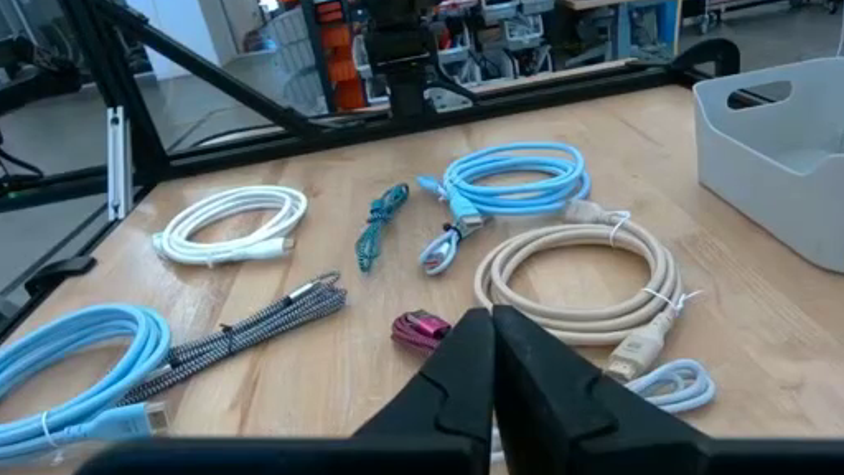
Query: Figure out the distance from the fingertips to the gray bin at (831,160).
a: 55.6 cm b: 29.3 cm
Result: b: 29.3 cm
